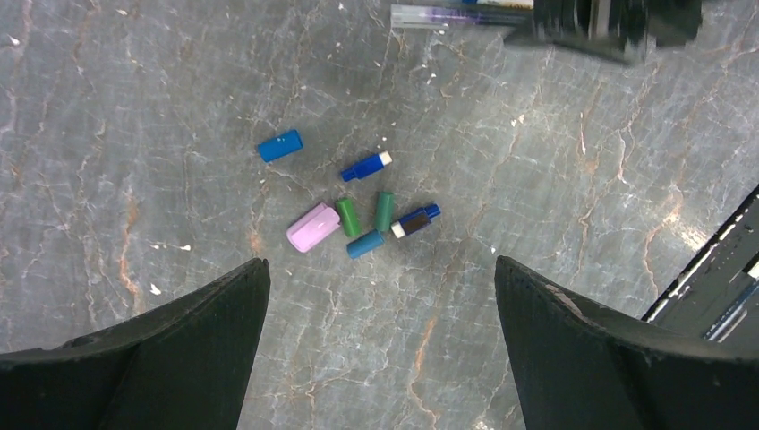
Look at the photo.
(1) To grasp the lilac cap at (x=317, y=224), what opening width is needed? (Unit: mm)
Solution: About 24 mm.
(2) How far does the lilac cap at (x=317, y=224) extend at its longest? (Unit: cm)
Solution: About 4.2 cm.
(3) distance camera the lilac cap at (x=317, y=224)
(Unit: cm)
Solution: About 30.1 cm.
